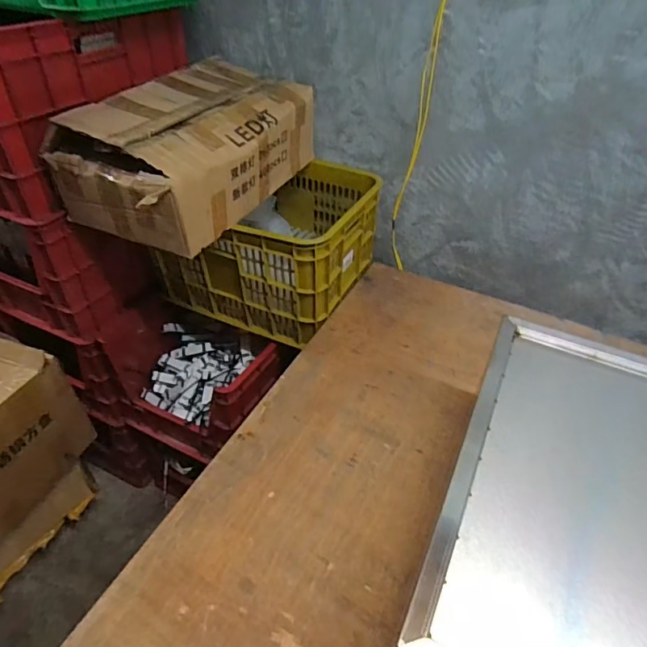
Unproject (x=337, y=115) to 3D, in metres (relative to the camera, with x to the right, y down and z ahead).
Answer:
(0.035, -0.522, 1.178)

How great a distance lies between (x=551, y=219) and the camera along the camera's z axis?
1.093 meters

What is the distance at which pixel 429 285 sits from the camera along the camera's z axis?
1.274 m

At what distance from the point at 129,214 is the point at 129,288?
16.63 inches

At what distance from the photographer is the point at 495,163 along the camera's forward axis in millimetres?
1074

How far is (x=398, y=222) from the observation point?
1.262 meters

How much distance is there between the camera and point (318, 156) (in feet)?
4.121

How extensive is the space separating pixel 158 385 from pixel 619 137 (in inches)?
50.99

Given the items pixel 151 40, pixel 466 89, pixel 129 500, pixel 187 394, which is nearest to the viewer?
pixel 466 89

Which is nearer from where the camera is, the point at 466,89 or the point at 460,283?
the point at 466,89

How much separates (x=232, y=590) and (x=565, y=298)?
1006 millimetres

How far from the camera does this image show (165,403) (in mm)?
1364

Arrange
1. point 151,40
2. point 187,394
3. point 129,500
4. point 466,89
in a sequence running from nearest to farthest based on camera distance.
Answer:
point 466,89
point 151,40
point 187,394
point 129,500

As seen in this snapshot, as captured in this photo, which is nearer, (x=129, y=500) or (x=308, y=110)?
(x=308, y=110)

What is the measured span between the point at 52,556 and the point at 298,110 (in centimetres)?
151.7

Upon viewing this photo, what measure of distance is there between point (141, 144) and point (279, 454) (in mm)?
598

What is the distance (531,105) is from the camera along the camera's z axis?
0.971 m

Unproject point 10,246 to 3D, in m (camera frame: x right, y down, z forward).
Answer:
(-0.789, -0.194, 1.184)

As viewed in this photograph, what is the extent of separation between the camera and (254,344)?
4.384ft

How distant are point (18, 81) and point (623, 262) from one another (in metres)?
1.297

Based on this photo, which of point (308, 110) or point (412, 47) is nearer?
point (412, 47)

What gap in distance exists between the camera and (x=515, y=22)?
0.905 metres

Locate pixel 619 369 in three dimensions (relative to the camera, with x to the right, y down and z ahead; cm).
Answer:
(40.7, 6.4, 64.6)
